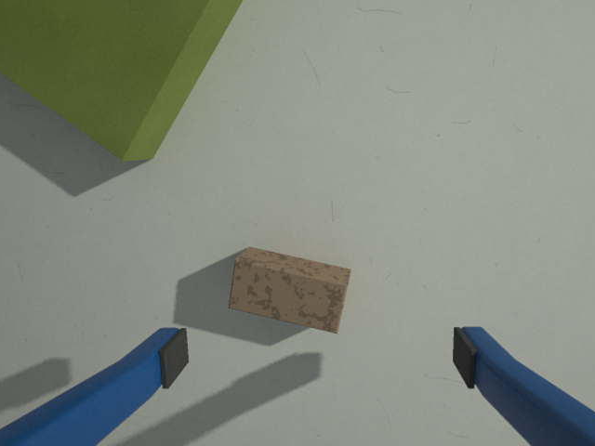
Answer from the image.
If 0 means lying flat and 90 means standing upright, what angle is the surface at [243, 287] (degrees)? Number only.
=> 0
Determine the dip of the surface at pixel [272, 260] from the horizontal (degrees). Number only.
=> 90
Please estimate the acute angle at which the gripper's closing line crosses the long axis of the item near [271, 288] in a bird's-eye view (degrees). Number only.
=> 12
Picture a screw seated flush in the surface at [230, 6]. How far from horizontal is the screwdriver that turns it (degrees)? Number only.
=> 0
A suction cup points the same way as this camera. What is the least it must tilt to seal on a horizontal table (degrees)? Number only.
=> 17
